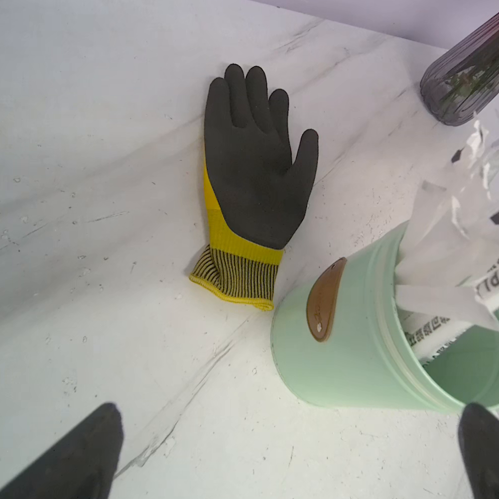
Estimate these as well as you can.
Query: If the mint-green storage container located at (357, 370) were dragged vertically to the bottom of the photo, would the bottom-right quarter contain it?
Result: yes
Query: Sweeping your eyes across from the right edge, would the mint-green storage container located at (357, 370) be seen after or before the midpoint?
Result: before
